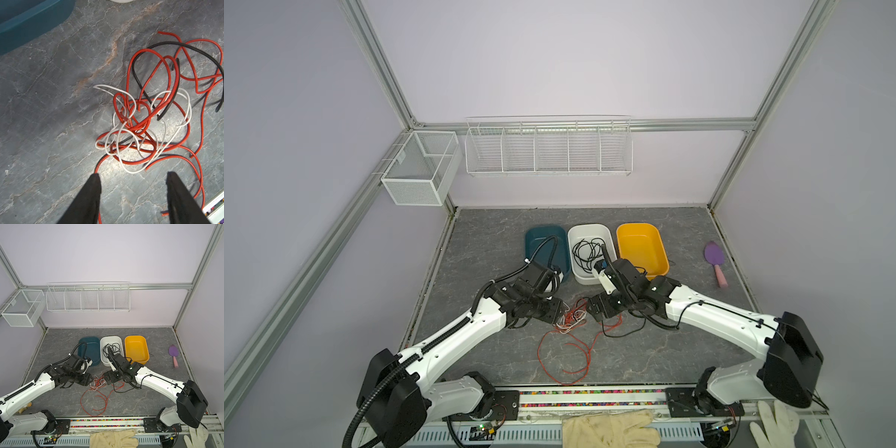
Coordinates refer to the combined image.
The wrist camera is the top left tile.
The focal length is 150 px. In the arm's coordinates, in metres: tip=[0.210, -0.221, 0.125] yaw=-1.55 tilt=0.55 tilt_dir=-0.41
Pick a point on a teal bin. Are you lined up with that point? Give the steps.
Teal bin: pixel (7, 25)
Where the gripper would land: (109, 141)
Gap right in the picture ≈ -0.088 m
Gap up in the picture ≈ 0.104 m
Picture right, in the arm's axes = (cos(yaw), sin(yaw)) = (cos(-1.55), sin(-1.55)) = (0.021, -1.000)
Picture up, in the arm's axes = (-sin(yaw), cos(yaw)) = (1.000, 0.021)
Move = gap right × picture right + gap up × picture up = -0.088 × (0.021, -1.000) + 0.104 × (1.000, 0.021) = (0.102, 0.090) m
Target = tip + move = (0.210, -0.221) + (0.102, 0.090) = (0.312, -0.131) m
Distance to move = √(0.102² + 0.090²) = 0.136 m
Lined up (within 0.02 m)? 0.136 ≥ 0.02, so no
